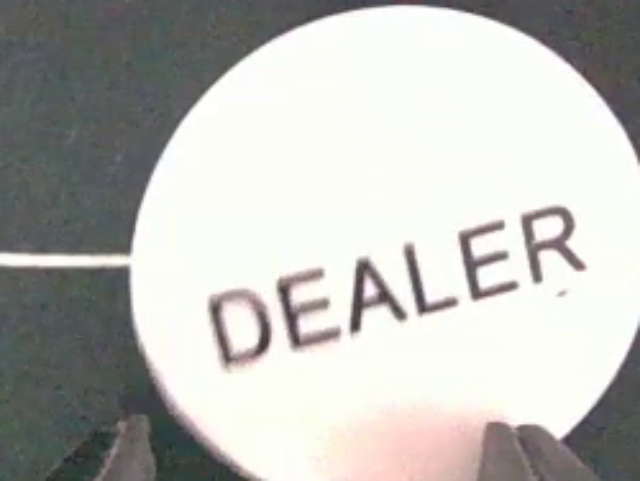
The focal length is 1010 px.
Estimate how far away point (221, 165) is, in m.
0.09
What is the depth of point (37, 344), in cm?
9.4
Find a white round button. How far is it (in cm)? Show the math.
Position in the image: (392, 231)
Opposite edges: (159, 388), (617, 123)
Apparent size = sqrt((617 - 159)^2 + (388 - 123)^2) = 529 px
Real size: about 4.8 cm
Distance = focal length * real size / apparent size = 1010 * 4.8 / 529 = 9.2 cm
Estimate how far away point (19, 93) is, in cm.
9.2
